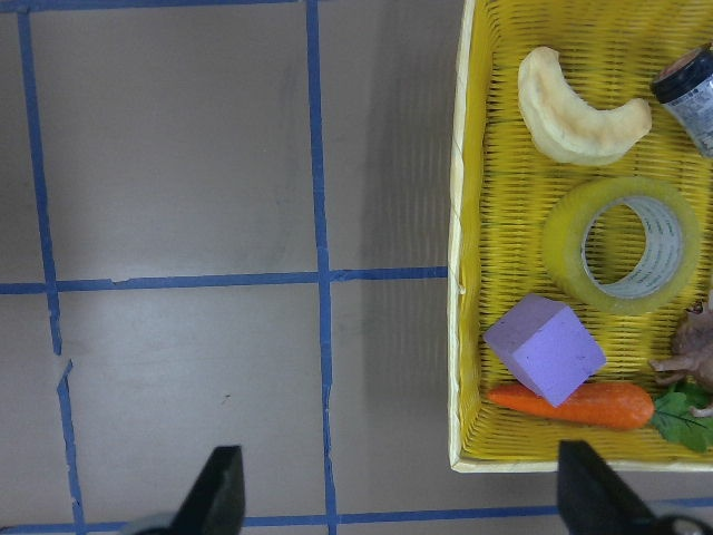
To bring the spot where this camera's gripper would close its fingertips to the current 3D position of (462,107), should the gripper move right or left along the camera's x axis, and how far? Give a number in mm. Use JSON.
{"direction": "right", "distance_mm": 64}

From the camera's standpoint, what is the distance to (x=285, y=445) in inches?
19.08

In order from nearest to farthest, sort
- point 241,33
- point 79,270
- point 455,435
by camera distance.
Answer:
point 455,435 < point 241,33 < point 79,270

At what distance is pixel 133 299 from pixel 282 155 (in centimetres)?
18.5

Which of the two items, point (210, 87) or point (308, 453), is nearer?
point (210, 87)

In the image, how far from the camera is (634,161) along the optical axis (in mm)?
446

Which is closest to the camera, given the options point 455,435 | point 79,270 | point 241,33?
point 455,435

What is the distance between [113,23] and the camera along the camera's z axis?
426 millimetres

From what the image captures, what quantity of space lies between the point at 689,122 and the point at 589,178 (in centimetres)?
8.3

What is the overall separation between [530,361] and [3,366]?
1.516ft

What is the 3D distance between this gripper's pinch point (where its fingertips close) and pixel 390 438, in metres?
0.340

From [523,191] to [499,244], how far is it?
1.96 inches

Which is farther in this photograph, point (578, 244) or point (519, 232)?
point (519, 232)

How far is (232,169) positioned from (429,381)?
0.850ft

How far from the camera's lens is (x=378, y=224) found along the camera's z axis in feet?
1.491

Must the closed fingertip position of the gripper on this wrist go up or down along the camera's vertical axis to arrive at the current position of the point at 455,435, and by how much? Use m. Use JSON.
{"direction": "down", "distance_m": 0.071}

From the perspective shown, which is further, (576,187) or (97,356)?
(97,356)

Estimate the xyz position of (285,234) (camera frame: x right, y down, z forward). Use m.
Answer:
(-0.063, -0.031, 0.454)

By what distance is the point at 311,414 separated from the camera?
480mm

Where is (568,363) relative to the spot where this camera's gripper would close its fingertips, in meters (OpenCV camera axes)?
(0.150, 0.015, 0.239)

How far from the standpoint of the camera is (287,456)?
0.486 meters

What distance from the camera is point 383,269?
46.1cm

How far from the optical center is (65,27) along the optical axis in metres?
0.426

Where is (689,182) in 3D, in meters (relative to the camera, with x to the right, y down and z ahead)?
(0.287, -0.076, 0.447)

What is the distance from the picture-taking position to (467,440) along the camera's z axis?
0.421 meters

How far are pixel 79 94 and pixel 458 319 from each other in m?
0.365

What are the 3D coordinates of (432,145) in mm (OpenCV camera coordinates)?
(64, -107, 445)
